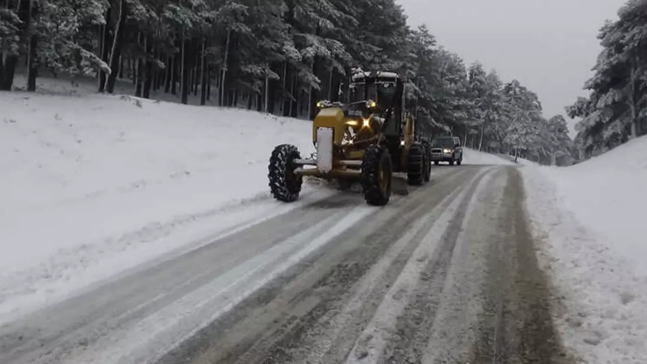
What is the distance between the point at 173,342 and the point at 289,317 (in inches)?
38.8

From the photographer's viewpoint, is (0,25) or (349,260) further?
(0,25)

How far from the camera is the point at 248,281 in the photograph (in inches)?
206

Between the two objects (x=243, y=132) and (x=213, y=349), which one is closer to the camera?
(x=213, y=349)

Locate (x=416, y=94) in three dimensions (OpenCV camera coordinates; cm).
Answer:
(810, -770, 4362)

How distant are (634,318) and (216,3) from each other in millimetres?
34561

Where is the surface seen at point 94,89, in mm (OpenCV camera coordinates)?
(-15856, -6403, 34403)

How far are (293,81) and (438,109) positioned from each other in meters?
19.2

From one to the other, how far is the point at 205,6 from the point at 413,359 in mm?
35136

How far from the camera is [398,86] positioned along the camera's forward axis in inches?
517

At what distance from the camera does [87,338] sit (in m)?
3.87

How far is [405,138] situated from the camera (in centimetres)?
1428

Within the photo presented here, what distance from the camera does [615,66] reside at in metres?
28.3

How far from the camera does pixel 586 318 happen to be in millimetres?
4301

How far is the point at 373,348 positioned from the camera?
12.1ft

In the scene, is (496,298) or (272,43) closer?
(496,298)

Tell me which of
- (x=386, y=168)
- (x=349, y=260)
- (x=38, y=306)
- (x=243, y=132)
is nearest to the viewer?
(x=38, y=306)

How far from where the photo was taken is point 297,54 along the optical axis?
104ft

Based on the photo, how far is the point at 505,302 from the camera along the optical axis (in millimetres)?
4722

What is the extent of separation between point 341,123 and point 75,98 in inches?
568

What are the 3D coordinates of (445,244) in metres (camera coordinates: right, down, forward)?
(1.70, 0.87, 6.94)

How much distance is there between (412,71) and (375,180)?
3531cm

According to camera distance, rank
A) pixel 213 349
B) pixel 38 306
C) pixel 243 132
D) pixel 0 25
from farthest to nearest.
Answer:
pixel 243 132 > pixel 0 25 > pixel 38 306 > pixel 213 349
